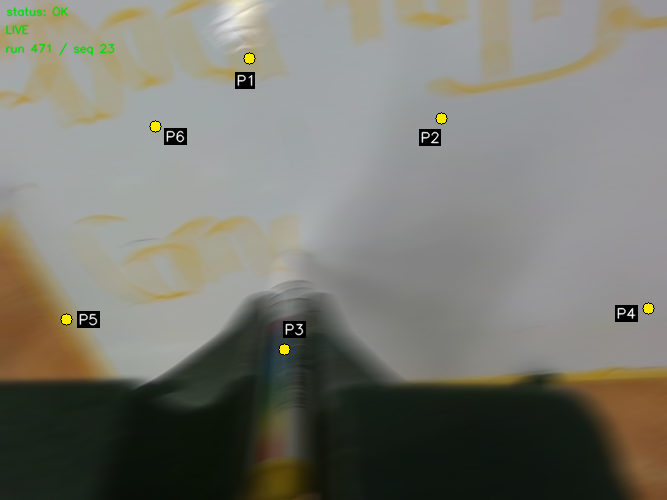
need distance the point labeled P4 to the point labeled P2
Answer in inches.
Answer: around 4.8 inches
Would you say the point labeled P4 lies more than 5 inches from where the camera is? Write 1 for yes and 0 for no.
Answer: 1
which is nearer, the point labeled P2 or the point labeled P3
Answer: the point labeled P3
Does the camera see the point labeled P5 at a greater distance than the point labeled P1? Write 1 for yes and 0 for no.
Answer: 1
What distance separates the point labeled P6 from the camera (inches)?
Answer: around 6.9 inches
